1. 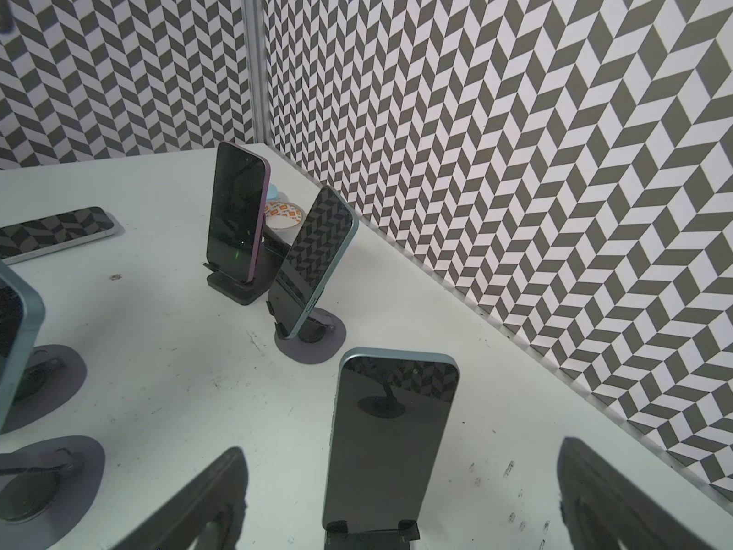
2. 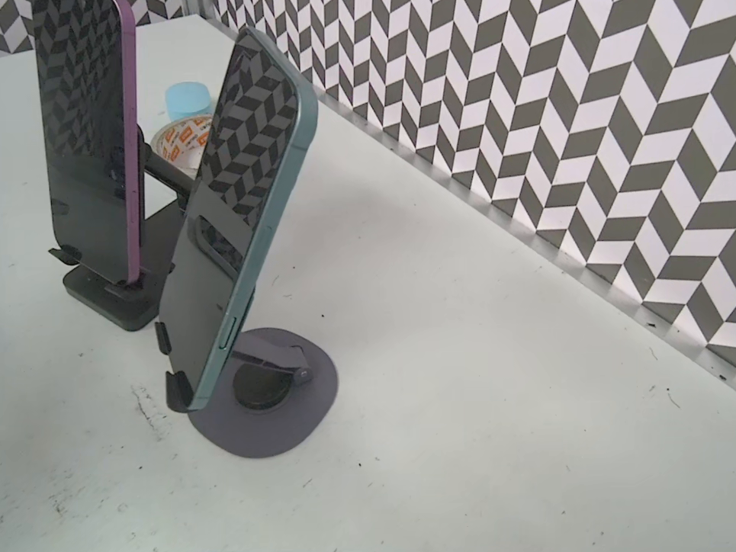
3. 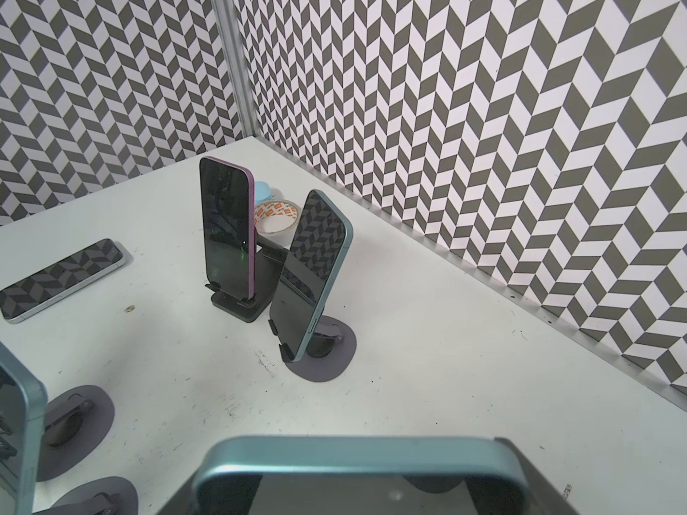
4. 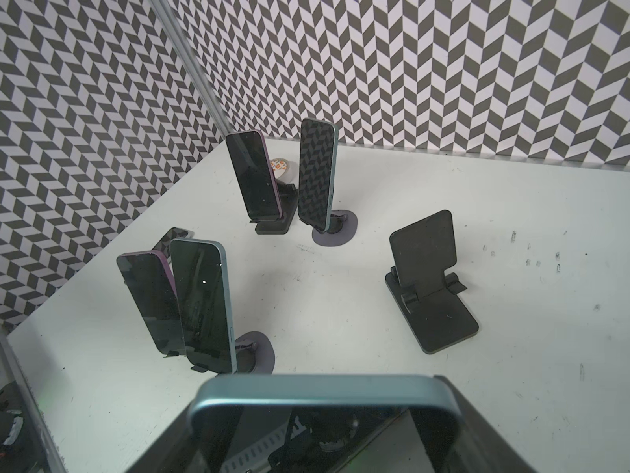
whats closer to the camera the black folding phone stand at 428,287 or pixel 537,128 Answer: The black folding phone stand at 428,287.
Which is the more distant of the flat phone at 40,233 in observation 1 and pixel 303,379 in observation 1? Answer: The flat phone at 40,233 in observation 1.
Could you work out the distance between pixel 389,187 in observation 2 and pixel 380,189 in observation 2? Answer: About 0.4 in.
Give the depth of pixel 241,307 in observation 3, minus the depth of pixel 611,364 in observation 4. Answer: 5.9 in.
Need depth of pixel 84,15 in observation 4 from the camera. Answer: About 22.7 in.
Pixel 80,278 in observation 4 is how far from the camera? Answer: About 23.5 in.
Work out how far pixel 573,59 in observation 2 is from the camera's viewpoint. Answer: About 13.5 in.
